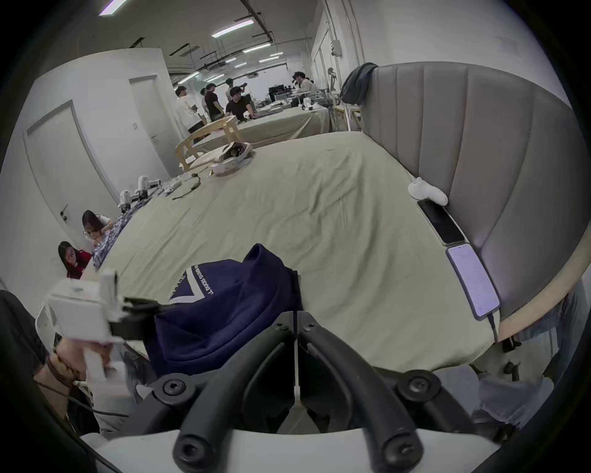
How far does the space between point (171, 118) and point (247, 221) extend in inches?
154.80

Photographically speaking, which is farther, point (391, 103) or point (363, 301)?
point (391, 103)

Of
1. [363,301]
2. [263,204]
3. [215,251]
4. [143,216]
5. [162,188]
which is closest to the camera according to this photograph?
[363,301]

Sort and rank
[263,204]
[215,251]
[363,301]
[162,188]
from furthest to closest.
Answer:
[162,188], [263,204], [215,251], [363,301]

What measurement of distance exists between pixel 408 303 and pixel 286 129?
2.124 m

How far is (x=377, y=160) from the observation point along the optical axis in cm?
58.9

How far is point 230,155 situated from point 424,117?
85.5cm

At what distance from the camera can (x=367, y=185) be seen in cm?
48.5

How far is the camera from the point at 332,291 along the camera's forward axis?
0.972ft

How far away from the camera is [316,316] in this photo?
271 millimetres

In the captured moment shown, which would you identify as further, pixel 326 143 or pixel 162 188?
pixel 162 188

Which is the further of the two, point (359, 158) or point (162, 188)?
point (162, 188)

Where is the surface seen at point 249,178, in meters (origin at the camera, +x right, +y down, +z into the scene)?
(-0.191, -0.244, 0.683)

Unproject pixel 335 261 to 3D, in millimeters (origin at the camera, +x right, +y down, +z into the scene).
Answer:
(79, 48, 336)

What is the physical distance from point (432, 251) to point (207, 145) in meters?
2.450

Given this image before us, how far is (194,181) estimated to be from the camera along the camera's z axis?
2.888 ft

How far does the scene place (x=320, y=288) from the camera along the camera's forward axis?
305 mm

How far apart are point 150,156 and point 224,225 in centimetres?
300.5

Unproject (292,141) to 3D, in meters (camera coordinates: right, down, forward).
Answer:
(-0.017, -0.575, 0.955)

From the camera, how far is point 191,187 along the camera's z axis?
804 mm

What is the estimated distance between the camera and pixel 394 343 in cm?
20.7

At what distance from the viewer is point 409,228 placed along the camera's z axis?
0.344 meters

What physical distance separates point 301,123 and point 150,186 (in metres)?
1.696
